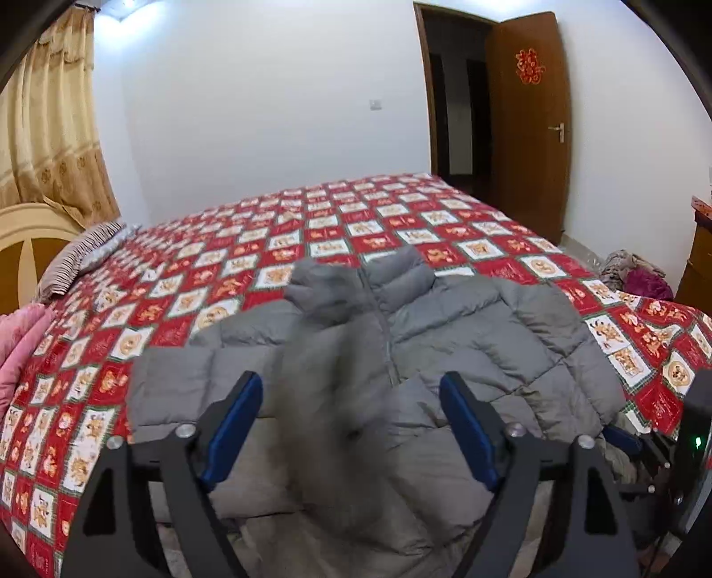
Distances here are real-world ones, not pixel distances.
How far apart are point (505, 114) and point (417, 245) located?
7.819 ft

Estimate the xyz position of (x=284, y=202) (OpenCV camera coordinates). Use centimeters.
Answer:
(-24.0, -37.6, 95.2)

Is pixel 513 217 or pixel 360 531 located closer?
pixel 360 531

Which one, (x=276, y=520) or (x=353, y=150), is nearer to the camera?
(x=276, y=520)

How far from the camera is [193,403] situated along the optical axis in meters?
0.213

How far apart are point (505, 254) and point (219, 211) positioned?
1.092m

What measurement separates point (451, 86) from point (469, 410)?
431.4cm

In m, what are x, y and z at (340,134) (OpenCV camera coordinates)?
(-0.061, -1.266, 1.766)

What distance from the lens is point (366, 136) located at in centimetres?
180.3

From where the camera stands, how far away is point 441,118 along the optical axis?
299.5 centimetres

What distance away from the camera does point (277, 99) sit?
1536 mm

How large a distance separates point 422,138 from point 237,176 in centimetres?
149.3

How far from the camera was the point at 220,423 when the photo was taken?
0.238 ft

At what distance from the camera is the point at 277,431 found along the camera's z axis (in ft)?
0.669

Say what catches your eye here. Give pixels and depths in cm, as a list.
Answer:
- blurred sleeve (329, 356): 28.0 cm

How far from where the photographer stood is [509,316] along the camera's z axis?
277mm

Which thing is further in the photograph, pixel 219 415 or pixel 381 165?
pixel 381 165

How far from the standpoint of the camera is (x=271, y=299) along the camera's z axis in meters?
0.407
